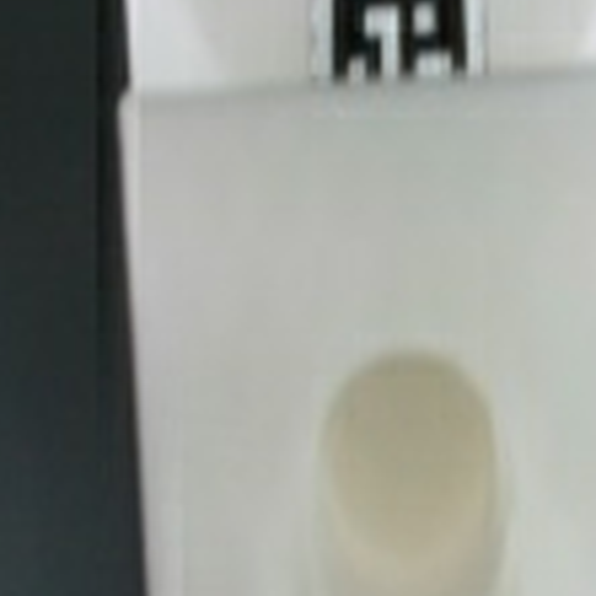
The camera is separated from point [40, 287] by 0.159 meters.
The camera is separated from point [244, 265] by 0.087 meters.
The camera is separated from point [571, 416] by 0.085 meters.
